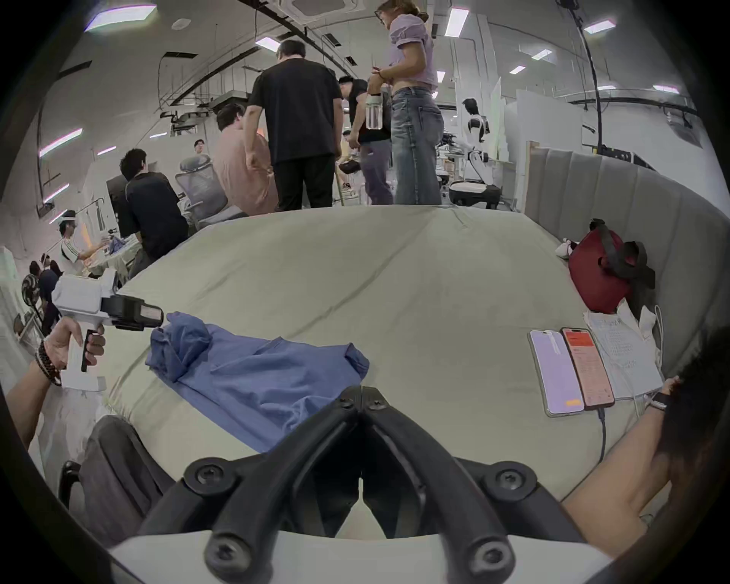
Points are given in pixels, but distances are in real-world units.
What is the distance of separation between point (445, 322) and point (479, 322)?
0.200 ft

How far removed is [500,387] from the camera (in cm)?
23.5

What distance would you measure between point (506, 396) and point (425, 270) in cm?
32.0

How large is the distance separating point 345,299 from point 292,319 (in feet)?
0.353

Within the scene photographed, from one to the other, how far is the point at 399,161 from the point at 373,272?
0.712 m

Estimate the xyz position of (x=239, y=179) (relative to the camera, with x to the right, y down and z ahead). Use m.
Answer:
(-0.950, -0.857, 1.320)

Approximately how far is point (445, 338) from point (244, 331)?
35.3 centimetres

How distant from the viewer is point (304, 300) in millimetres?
422

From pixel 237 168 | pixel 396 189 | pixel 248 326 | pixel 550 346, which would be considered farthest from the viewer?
pixel 237 168

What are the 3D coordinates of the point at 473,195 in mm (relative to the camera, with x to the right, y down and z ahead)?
(1378, -1229, 2371)

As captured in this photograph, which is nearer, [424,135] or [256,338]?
[256,338]

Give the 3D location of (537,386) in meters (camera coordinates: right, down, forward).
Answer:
(0.240, 0.132, 0.221)

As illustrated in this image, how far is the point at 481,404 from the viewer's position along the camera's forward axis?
223mm

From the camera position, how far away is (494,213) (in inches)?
32.85

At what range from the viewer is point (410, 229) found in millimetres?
699

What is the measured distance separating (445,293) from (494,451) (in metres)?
0.292

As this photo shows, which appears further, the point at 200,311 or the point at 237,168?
the point at 237,168

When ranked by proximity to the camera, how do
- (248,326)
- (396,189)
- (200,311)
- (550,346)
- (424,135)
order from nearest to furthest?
(550,346) → (248,326) → (200,311) → (424,135) → (396,189)

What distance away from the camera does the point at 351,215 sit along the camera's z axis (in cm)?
88.8

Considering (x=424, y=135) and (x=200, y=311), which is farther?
(x=424, y=135)

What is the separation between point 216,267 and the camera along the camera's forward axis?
1.977 feet

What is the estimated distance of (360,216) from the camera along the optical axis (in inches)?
33.80

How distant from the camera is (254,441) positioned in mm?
198
